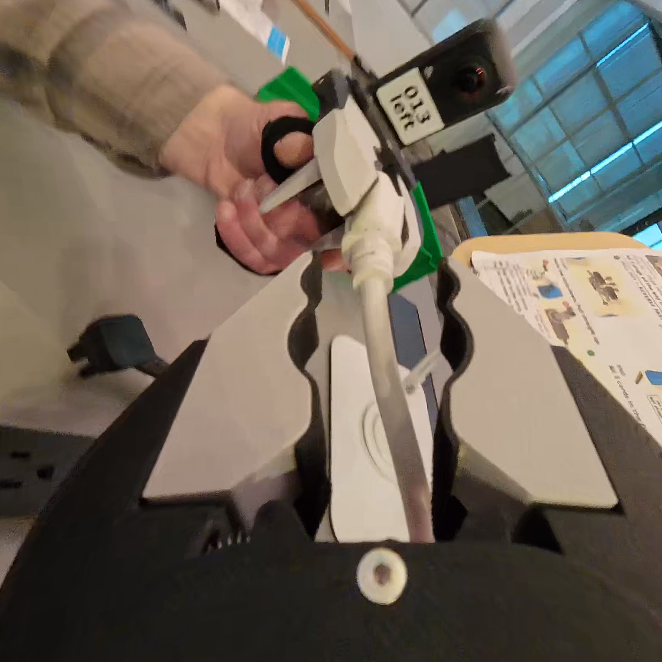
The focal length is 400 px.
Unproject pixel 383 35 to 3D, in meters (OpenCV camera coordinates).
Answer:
(0.646, -3.446, 4.377)

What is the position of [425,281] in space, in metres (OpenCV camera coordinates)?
(0.189, -0.098, 0.751)

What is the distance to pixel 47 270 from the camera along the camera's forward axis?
303 mm

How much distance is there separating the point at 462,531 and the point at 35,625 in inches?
2.13

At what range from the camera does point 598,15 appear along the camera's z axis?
12.510 feet

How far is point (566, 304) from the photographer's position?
0.37 m

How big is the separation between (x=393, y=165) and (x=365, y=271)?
4.64 inches

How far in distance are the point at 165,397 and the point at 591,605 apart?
7.5 centimetres

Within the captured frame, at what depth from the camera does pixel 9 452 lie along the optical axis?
224 millimetres

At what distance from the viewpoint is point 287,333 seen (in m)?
0.10

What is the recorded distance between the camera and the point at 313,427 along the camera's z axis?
0.07m

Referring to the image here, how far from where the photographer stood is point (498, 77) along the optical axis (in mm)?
208

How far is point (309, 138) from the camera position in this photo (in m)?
0.18

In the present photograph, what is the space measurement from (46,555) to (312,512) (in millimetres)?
304

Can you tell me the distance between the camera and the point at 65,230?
0.33m

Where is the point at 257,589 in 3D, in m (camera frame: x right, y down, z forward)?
(-0.008, 0.030, 0.052)
